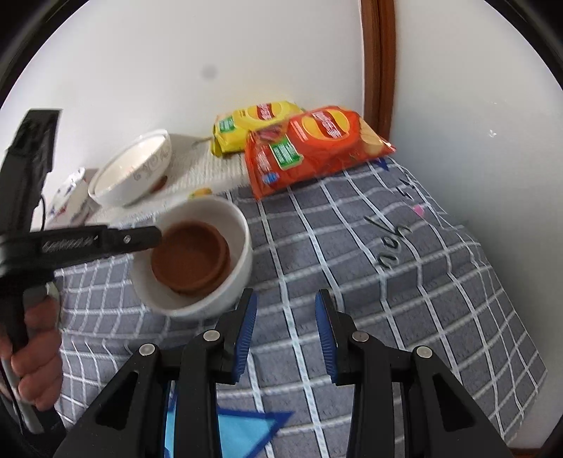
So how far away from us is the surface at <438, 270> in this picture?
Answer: Roughly 17.7cm from the viewpoint.
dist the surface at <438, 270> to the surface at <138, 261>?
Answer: Somewhere around 29.5cm.
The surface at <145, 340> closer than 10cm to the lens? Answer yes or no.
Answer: no
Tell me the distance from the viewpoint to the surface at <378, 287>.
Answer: The depth is 17.2cm.
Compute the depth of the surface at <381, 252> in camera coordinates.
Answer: Approximately 18.9cm.
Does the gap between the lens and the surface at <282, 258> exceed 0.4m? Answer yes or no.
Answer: no
